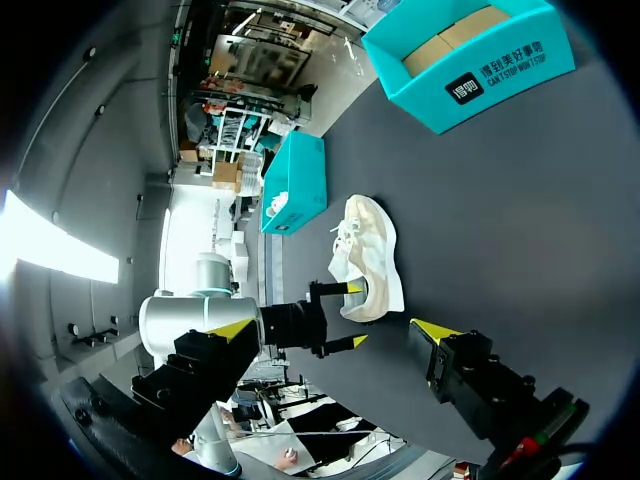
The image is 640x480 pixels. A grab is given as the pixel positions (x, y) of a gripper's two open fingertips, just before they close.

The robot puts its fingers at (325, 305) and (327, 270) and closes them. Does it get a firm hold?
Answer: Yes

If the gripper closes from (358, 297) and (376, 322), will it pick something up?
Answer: No

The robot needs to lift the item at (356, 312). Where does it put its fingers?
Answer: [[320, 274], [333, 302]]

